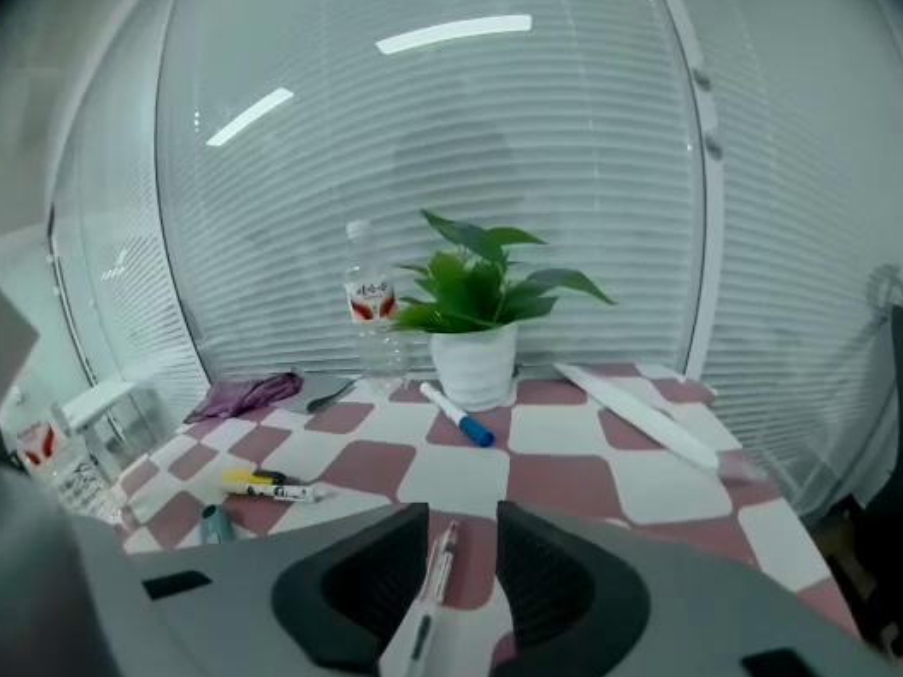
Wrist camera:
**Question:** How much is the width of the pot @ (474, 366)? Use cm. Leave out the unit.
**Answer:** 8.1

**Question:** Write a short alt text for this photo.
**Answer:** A robot gripper reaches over a checkered tabletop with a potted plant, pens and a plastic bottle on it.

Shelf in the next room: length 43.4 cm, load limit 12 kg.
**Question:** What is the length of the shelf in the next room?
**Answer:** The shelf in the next room is 43.4 cm long.

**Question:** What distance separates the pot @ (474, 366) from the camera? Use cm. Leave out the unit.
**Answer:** 25.8

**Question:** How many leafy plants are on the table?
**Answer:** There is one leafy plant on the table.

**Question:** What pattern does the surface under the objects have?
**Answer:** A pink and white checkered pattern

